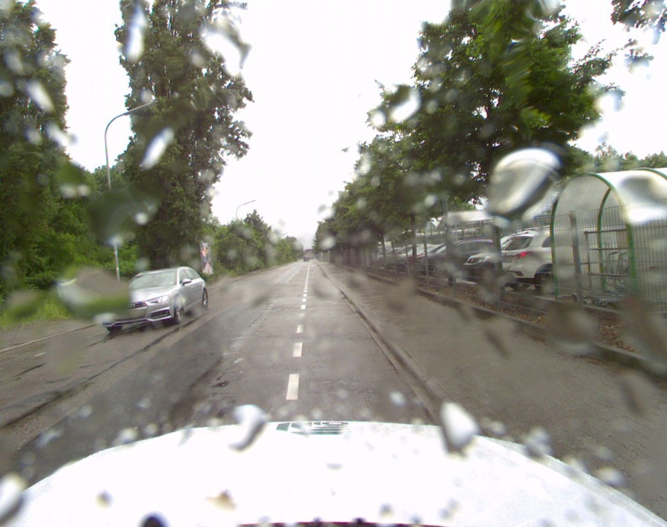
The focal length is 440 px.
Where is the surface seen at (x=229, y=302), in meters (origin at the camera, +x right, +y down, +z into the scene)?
(-3.78, 1.37, 15.76)

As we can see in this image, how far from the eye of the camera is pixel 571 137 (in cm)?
863

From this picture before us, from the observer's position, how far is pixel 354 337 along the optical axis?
796cm

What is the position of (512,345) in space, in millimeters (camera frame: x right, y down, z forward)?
(2434, 1101, 6239)

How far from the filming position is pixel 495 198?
9839mm

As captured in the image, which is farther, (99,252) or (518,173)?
(99,252)

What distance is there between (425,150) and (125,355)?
840cm

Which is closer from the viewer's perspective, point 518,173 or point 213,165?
point 518,173

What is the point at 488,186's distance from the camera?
9890 millimetres

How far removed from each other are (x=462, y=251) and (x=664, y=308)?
382 centimetres

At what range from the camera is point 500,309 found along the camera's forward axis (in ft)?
27.7

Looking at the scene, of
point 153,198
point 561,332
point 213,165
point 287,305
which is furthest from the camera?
point 213,165

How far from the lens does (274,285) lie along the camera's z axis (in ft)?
76.8

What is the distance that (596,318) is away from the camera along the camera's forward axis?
6884 millimetres

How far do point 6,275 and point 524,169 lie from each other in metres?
40.4

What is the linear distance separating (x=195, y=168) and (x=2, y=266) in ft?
57.1

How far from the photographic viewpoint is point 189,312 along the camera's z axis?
1153 centimetres

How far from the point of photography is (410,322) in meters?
8.80

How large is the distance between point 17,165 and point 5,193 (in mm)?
2466

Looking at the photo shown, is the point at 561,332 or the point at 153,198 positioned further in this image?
the point at 153,198

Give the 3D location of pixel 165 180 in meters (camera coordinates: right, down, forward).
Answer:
(-12.70, -6.18, 32.33)

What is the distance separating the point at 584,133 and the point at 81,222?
2365 inches

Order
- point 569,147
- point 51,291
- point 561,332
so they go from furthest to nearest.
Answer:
point 51,291
point 569,147
point 561,332
